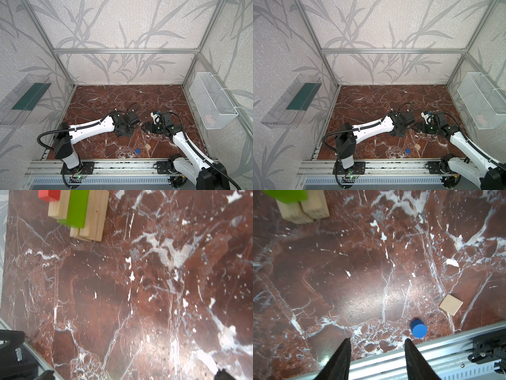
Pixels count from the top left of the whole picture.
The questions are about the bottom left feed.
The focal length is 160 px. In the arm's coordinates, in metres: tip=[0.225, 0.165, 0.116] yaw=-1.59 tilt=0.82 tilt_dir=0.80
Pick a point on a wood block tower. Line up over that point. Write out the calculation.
Wood block tower: at (79, 204)
Going straight down, the gripper lands at: (191, 338)
Offset right in the image ≈ -0.145 m
Offset up in the image ≈ 0.173 m
Image right, in the arm's axes = (cos(yaw), sin(yaw)) = (cos(-1.59), sin(-1.59)) = (-0.019, -1.000)
Image up, in the arm's axes = (-sin(yaw), cos(yaw)) = (1.000, -0.019)
Move = offset right × image right + offset up × image up = -0.145 × (-0.019, -1.000) + 0.173 × (1.000, -0.019) = (0.176, 0.142) m
New position = tip + move = (0.225, 0.165) + (0.176, 0.142) = (0.401, 0.307) m
Length of the move = √(0.176² + 0.142²) = 0.226 m
Lined up already (within 0.02 m)? 0.226 ≥ 0.02, so no
